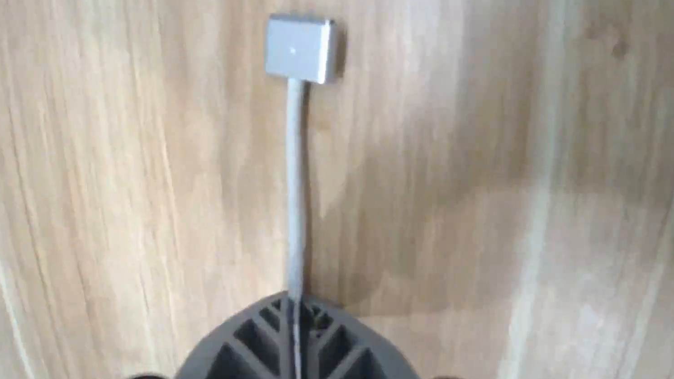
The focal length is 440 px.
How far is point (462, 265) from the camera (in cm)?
10.0
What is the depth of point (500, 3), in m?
0.083
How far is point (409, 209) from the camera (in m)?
0.102
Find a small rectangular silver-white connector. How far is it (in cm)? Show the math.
Location: (299, 42)
Edge pixels: (265, 45), (337, 52)
Size in the image = √((337 − 265)² + (52 − 45)²) = 72 px
Physical size ≈ 1.7 cm
Depth = focal length × physical size ÷ size in the image = 440 × 1.7 ÷ 72 = 10.4 cm
